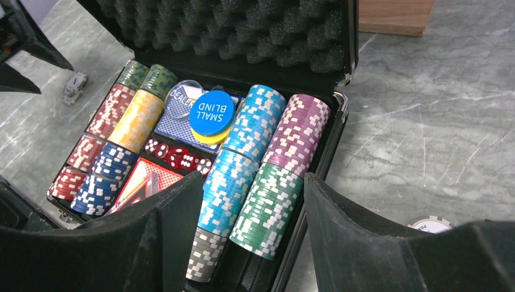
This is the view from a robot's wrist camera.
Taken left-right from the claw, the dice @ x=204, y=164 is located 5.1 centimeters to the left.
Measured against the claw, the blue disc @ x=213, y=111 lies left.
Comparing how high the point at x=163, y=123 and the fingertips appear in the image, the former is higher.
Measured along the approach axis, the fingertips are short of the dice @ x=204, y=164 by 7.0 centimeters.
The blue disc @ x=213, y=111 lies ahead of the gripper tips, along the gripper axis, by 11.4 centimeters.
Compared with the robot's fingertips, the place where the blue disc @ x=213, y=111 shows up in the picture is higher.
